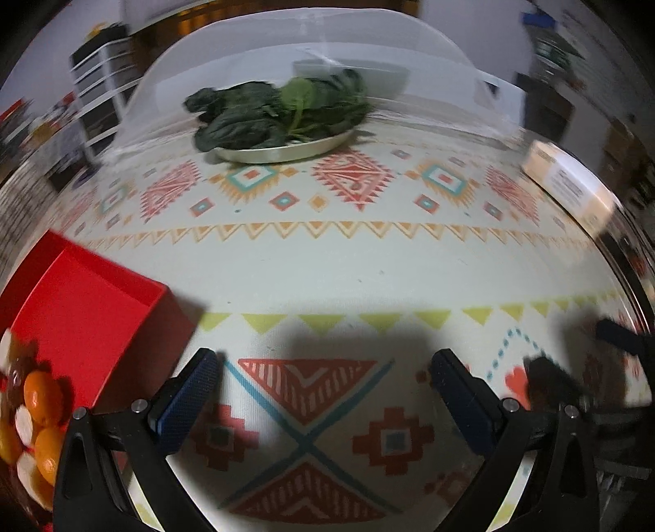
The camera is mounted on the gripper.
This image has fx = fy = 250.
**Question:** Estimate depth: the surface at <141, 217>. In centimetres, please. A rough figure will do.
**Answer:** Its depth is about 18 centimetres.

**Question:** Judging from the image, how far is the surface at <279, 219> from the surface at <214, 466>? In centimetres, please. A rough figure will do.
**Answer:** Estimated: 16 centimetres.

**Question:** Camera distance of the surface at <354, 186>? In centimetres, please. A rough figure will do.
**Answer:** 20 centimetres from the camera.

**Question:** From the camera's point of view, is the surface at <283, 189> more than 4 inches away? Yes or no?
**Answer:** Yes

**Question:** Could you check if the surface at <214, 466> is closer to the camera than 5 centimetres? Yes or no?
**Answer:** No

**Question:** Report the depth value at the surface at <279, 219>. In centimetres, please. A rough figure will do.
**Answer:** Close to 17 centimetres.

